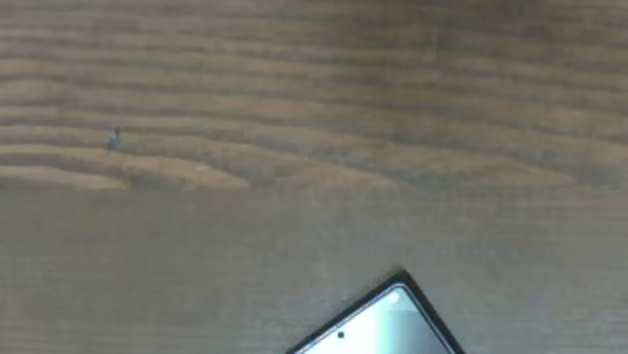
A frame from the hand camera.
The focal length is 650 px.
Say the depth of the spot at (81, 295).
33.8 cm

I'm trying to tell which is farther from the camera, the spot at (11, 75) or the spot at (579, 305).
the spot at (11, 75)

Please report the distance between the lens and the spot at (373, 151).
32.2 cm

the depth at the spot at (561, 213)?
30.2 cm

